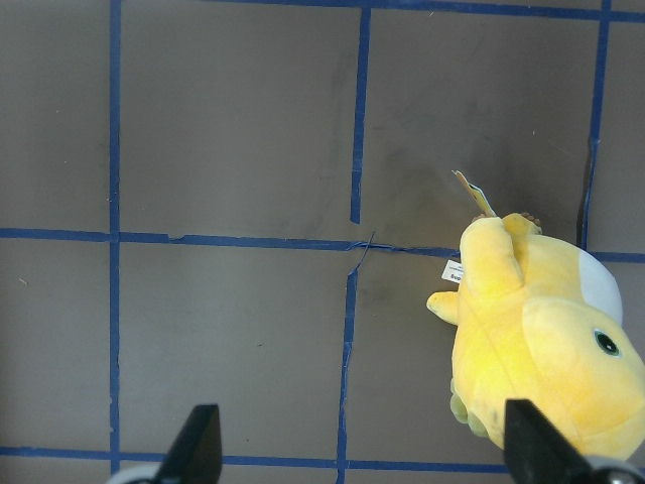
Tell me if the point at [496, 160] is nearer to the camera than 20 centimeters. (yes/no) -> No
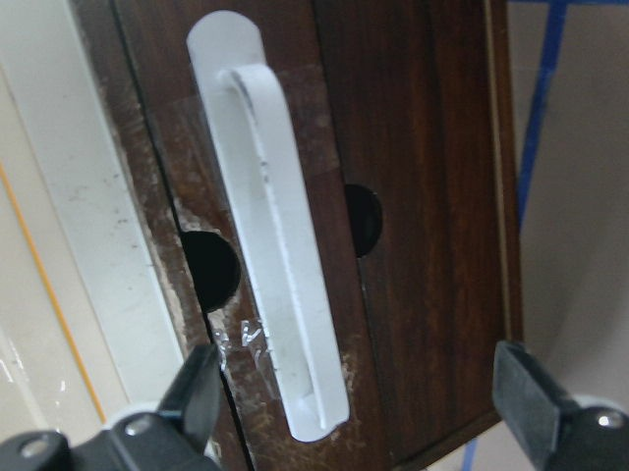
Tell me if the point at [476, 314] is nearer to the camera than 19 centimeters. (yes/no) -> No
